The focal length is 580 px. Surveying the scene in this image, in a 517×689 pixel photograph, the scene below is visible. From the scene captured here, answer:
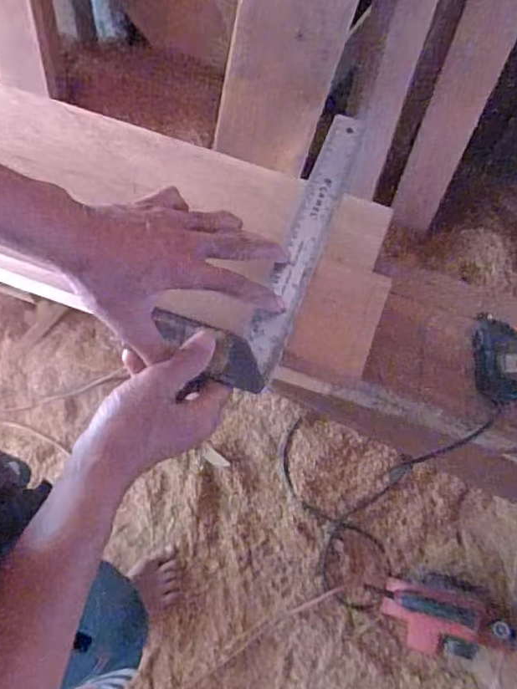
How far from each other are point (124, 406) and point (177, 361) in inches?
2.20

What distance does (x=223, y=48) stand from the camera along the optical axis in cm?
134.5

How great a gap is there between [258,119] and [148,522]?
0.833 metres

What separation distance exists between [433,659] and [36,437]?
94.6 cm

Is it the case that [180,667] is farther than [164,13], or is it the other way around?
[164,13]

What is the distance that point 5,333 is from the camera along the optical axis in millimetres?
1321

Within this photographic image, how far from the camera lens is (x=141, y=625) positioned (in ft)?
2.657

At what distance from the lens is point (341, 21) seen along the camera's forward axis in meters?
0.973

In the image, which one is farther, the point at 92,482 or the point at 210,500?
the point at 210,500

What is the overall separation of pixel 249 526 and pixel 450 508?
1.384ft

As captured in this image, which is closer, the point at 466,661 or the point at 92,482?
the point at 92,482

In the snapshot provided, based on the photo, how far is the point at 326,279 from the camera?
0.498m

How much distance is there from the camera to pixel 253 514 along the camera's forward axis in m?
1.206

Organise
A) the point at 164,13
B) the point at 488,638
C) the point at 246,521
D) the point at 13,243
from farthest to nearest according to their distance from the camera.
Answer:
1. the point at 164,13
2. the point at 246,521
3. the point at 488,638
4. the point at 13,243

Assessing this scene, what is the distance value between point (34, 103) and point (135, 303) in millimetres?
360

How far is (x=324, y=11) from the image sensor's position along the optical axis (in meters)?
0.969

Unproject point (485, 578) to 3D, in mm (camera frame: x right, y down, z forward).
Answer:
(456, 470, 1131)

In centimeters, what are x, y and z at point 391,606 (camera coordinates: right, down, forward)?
(26.7, 52.6, 113.0)

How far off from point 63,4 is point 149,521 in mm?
1145

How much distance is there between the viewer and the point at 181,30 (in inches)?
52.83

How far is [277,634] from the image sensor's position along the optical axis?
1130 millimetres

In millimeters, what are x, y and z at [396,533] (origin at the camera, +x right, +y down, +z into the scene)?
(288, 393, 1183)

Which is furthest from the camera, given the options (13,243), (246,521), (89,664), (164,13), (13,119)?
(164,13)
